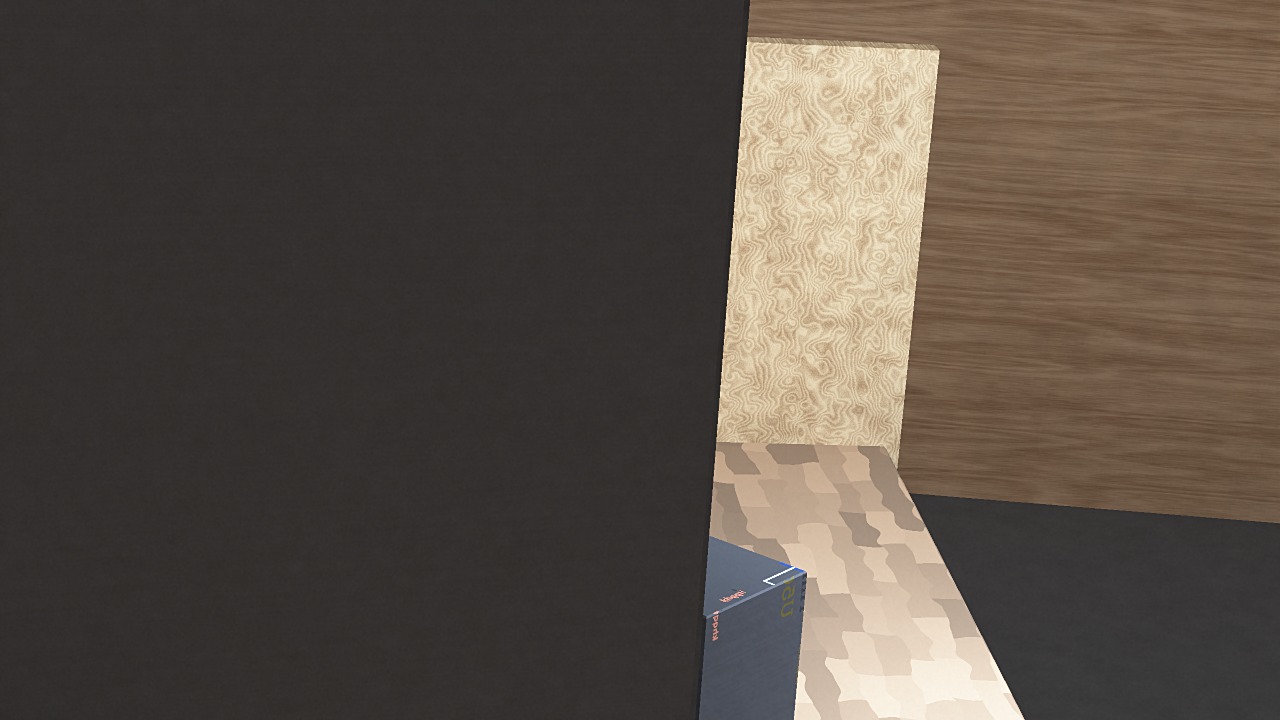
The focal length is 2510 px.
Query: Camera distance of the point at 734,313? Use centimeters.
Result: 185.7cm.
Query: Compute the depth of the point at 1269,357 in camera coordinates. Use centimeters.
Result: 404.4cm.
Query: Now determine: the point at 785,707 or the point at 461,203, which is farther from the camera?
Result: The point at 785,707.
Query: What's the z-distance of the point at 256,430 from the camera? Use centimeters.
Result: 84.4cm.
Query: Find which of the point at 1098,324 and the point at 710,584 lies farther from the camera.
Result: The point at 1098,324.
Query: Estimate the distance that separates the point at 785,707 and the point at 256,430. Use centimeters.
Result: 37.6cm.
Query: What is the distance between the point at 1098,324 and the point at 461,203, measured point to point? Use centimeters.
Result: 330.3cm.
